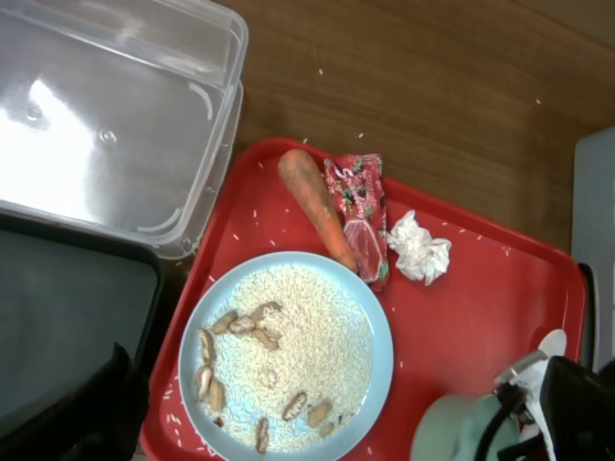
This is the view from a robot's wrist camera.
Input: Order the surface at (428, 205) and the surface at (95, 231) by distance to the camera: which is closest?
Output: surface at (95, 231)
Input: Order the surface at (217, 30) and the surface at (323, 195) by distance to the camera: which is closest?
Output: surface at (217, 30)
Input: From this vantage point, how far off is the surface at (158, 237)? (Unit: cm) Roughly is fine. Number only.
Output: 37
